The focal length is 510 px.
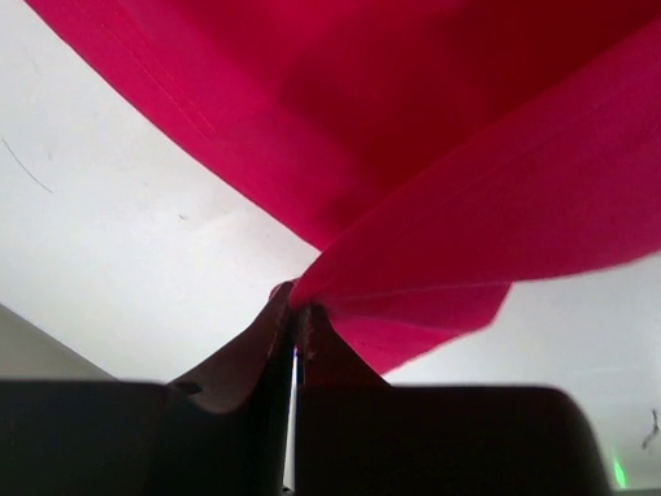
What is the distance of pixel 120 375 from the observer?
31.9 centimetres

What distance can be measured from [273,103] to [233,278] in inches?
3.80

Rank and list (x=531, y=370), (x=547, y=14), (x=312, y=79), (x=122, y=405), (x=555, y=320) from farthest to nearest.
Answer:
(x=531, y=370), (x=555, y=320), (x=312, y=79), (x=547, y=14), (x=122, y=405)

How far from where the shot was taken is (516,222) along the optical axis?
0.570 feet

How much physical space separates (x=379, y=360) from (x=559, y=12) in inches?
6.12

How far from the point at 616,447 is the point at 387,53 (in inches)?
10.14

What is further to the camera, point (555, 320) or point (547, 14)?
point (555, 320)

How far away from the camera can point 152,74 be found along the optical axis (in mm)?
156

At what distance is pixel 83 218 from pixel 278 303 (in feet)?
0.443

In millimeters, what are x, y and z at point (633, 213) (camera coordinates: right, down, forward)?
(98, -11, 167)

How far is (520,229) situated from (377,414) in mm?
156

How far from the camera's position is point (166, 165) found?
0.188 metres

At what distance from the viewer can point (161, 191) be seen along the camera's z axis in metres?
0.198

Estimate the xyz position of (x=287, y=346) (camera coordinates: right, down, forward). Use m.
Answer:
(-0.008, 0.019, 0.100)

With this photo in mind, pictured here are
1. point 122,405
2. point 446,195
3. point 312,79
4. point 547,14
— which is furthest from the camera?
point 446,195

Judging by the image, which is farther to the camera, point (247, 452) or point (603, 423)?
point (603, 423)

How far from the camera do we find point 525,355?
9.31 inches

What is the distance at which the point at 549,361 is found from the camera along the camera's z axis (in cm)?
23.7

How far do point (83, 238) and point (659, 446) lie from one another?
0.309 m

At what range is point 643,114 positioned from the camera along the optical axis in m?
0.143

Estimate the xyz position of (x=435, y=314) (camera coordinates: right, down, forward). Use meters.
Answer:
(0.042, 0.027, 0.208)

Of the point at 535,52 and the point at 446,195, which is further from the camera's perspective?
the point at 446,195

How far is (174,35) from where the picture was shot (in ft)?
0.477
